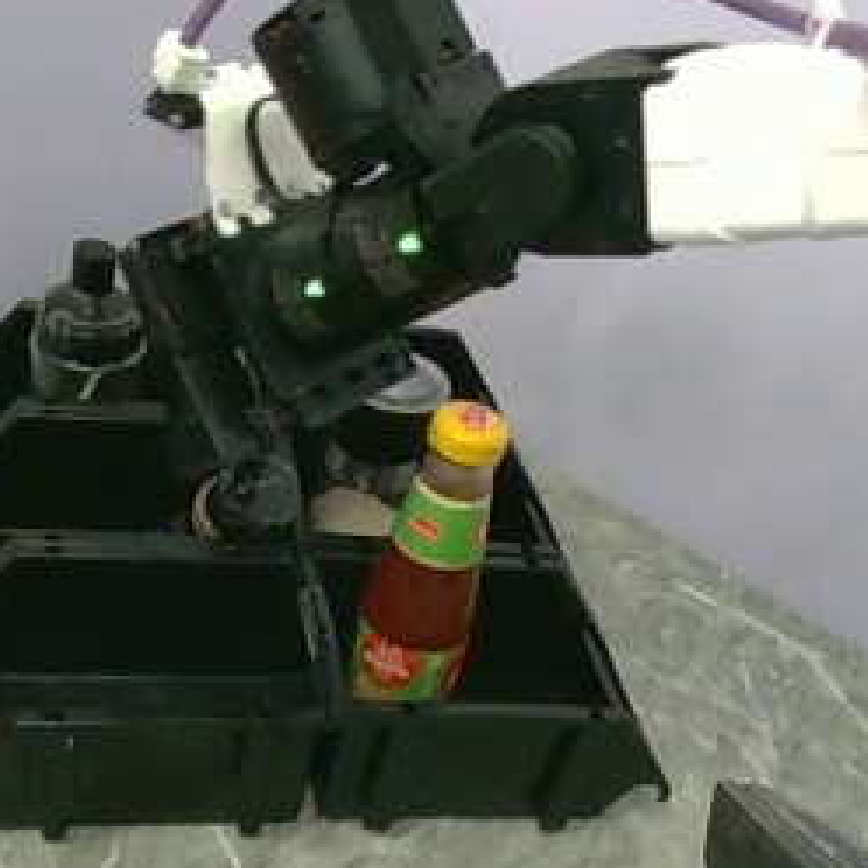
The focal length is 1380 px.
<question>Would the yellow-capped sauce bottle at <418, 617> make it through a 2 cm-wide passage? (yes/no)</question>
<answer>No.</answer>
